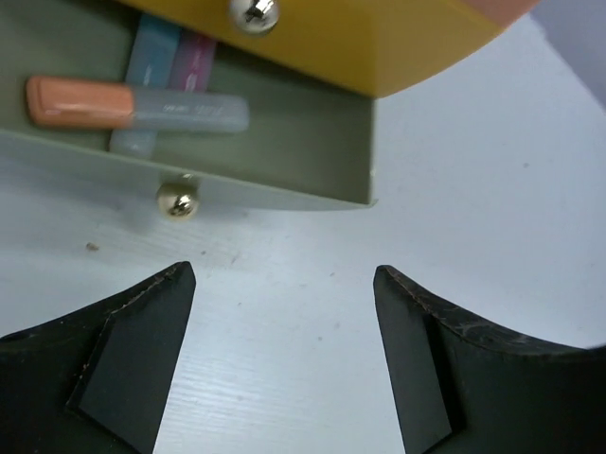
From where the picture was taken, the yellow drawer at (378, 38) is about 17.1 cm away.
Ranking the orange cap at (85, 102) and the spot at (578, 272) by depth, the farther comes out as the spot at (578, 272).
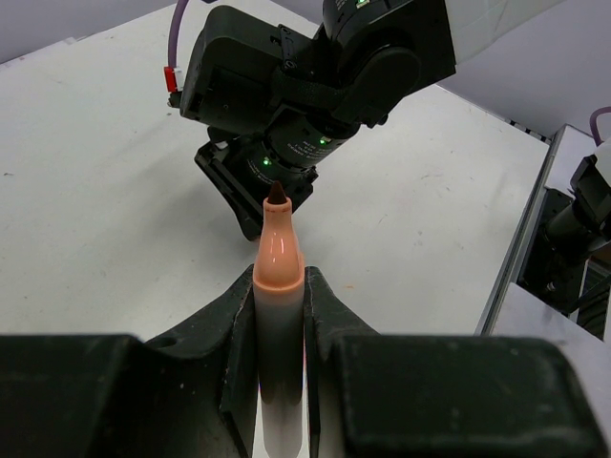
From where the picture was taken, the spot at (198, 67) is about 21.9 cm away.
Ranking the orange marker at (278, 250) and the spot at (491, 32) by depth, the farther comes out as the spot at (491, 32).
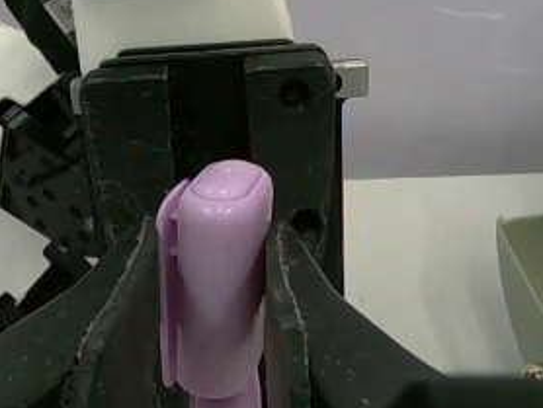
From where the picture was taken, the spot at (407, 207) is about 70.2 cm away.
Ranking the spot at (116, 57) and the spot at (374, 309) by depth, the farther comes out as the spot at (374, 309).
